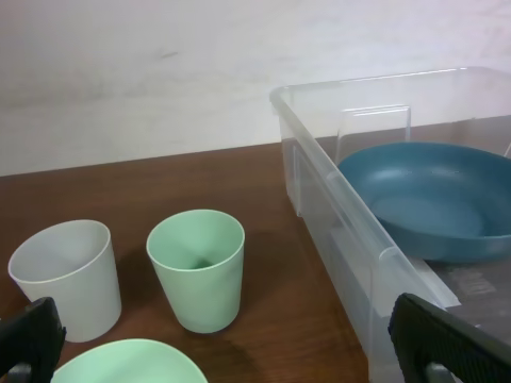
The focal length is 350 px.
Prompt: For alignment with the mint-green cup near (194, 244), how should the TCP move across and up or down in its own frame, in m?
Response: 0.033 m left, 0.109 m down.

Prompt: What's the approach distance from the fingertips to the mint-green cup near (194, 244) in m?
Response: ~0.192 m.

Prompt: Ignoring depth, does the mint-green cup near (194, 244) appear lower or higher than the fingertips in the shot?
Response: Higher.

